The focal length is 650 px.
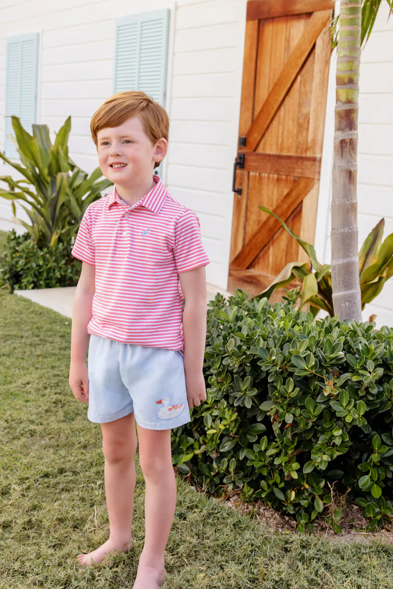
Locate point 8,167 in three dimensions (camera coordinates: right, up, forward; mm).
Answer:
(-2514, 1700, 8607)

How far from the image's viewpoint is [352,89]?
2.47 metres

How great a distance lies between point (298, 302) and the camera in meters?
3.99

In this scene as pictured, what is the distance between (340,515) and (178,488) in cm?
60

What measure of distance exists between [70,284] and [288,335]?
375cm

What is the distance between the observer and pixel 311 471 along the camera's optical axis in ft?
7.35

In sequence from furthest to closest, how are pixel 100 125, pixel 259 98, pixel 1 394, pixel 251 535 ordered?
pixel 259 98 → pixel 1 394 → pixel 251 535 → pixel 100 125

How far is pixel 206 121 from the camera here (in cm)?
537

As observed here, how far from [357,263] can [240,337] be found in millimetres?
576

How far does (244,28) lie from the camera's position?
490 centimetres

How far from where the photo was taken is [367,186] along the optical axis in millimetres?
4106

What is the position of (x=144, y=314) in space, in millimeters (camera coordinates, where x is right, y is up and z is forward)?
(-140, -54, 1761)

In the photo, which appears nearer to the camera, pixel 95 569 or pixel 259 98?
pixel 95 569

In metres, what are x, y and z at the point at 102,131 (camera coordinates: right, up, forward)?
(-0.26, 0.45, 1.76)

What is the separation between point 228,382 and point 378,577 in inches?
30.4

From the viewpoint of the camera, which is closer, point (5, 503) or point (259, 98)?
point (5, 503)

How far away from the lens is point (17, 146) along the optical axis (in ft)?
20.1

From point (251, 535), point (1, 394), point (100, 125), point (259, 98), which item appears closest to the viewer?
point (100, 125)

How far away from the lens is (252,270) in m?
5.11

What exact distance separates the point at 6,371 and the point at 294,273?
167cm

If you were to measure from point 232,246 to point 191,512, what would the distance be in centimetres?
314

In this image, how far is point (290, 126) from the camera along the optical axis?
4666 mm
